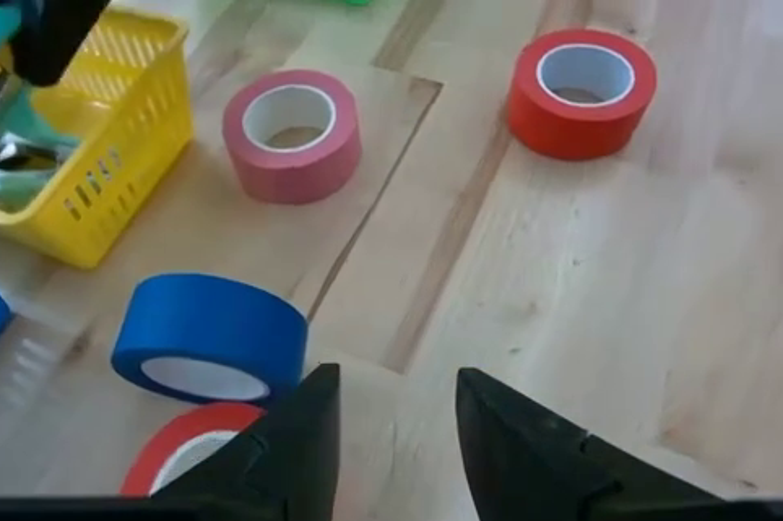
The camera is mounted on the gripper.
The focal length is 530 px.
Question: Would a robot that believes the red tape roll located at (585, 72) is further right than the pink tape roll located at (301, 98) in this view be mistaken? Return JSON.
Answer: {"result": "no"}

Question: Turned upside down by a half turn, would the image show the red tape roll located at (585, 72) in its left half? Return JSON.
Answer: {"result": "yes"}

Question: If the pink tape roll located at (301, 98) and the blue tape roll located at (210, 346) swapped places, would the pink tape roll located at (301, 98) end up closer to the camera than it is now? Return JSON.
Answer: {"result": "yes"}

